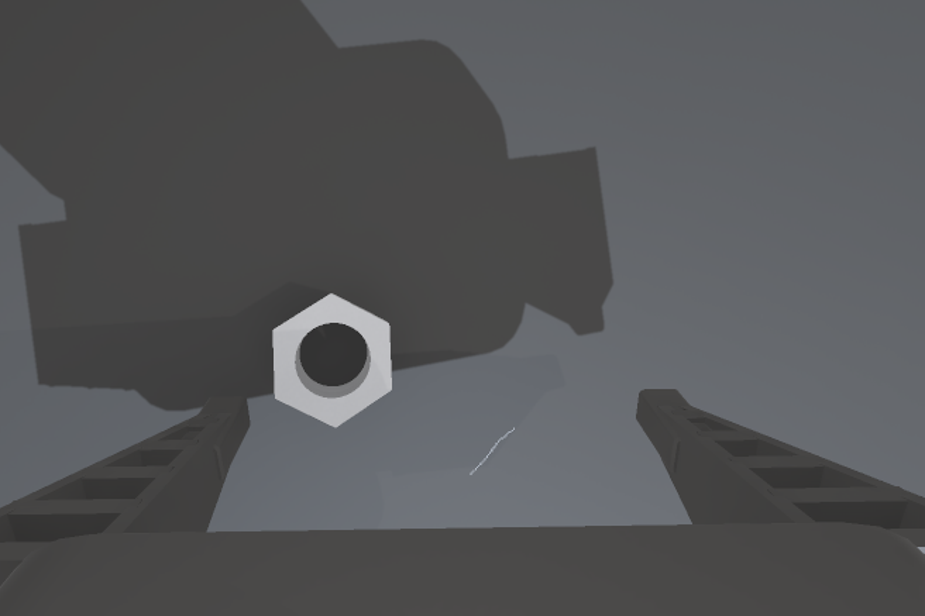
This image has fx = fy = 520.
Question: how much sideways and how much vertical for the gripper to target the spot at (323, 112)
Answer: 2.9 centimetres to the left, then 6.3 centimetres up

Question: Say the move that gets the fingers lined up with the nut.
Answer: 2.8 centimetres to the left, then 0.4 centimetres up

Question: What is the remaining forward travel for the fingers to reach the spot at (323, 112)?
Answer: 3.5 centimetres

